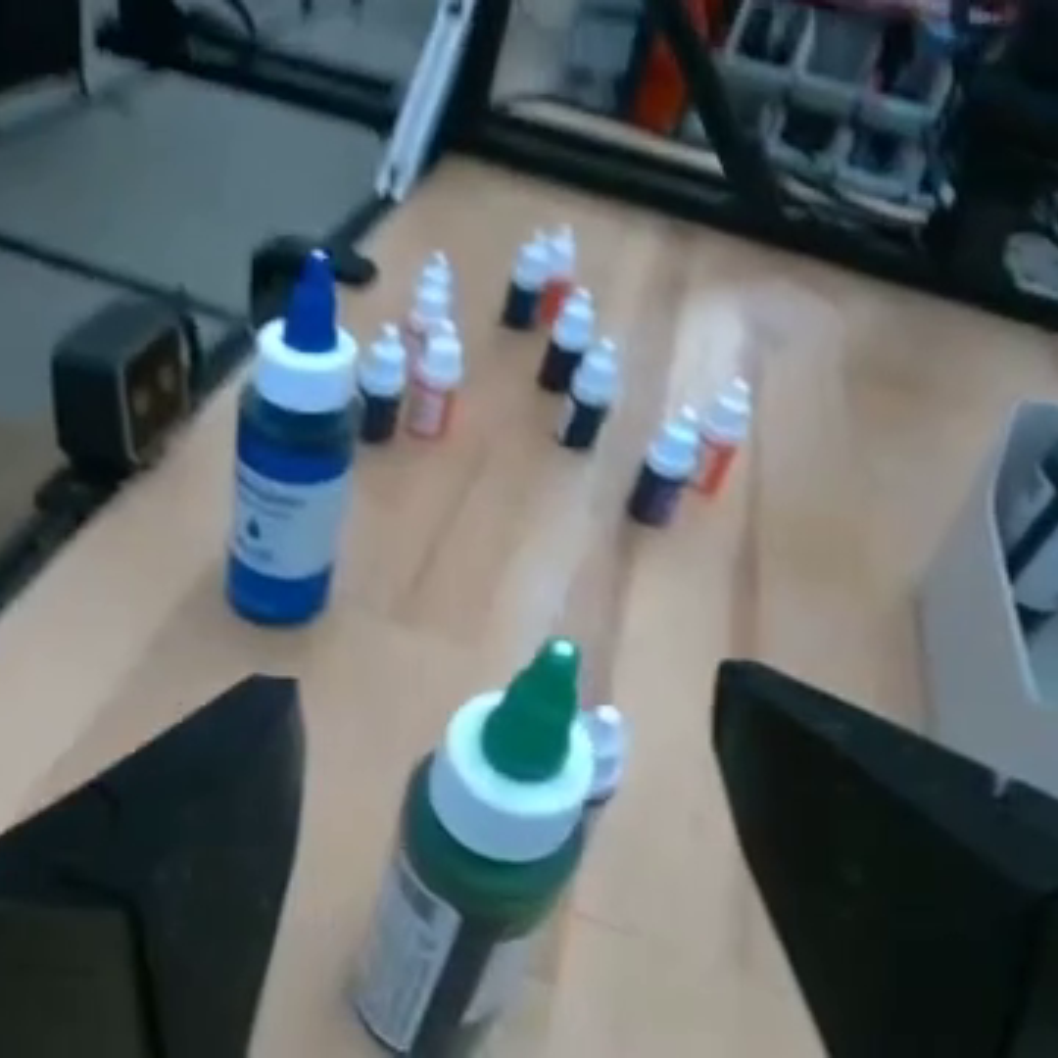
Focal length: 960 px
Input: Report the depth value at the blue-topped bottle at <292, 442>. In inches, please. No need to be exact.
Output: approximately 10 inches
